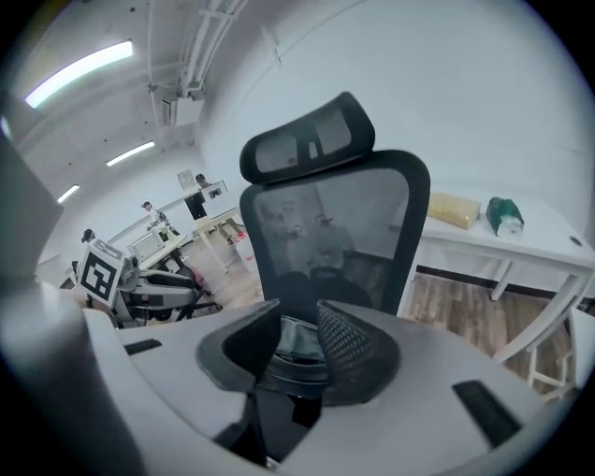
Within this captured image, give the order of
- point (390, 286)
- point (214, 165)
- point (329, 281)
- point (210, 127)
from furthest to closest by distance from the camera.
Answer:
point (214, 165) → point (210, 127) → point (329, 281) → point (390, 286)

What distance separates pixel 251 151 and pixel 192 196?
2.820 meters

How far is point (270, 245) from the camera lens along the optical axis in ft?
1.550

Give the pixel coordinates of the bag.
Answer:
(296,342)

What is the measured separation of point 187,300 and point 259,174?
0.361 metres

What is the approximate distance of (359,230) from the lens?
31.8 cm

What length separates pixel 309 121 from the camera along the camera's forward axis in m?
0.302

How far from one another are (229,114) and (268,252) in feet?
8.615

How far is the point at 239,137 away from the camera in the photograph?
6.202 feet

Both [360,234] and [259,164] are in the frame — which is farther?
[259,164]

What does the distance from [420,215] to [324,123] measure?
0.293 meters

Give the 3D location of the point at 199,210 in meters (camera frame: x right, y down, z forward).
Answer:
(-1.953, -0.535, 2.479)

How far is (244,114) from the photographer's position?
1532mm

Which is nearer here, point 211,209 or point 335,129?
point 335,129

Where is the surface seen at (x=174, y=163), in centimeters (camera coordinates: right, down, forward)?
(-402.0, -242.2, 341.9)

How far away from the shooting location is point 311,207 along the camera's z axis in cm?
36.8

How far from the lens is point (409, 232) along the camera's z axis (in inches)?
10.14

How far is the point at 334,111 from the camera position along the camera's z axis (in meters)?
0.239
